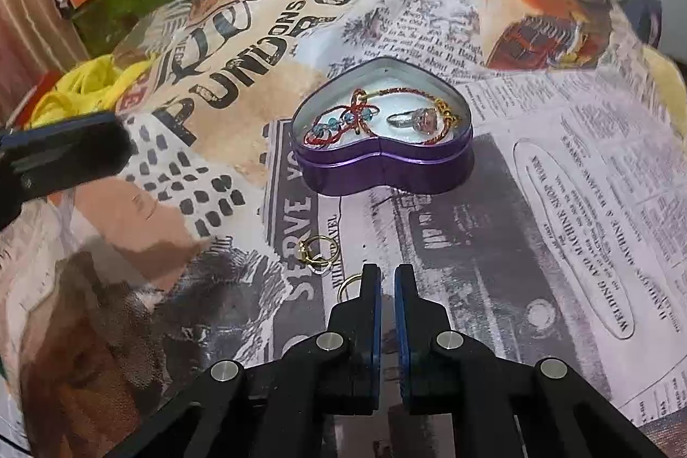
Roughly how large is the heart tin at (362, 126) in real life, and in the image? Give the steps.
True size ≈ 10.0 cm
Edges: (290, 128), (471, 124)
Size in the image = √((471 - 290)² + (128 - 124)²) = 181 px
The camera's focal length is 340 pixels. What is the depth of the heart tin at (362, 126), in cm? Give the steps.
Distance = focal length · true size / size in the image = 340 · 10.0 / 181 = 18.8 cm
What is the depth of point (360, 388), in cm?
6.6
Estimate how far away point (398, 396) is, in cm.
11.2
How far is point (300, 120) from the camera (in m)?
0.188
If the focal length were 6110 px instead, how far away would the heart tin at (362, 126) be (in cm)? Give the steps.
Distance = focal length · true size / size in the image = 6110 · 10.0 / 181 = 337.6 cm
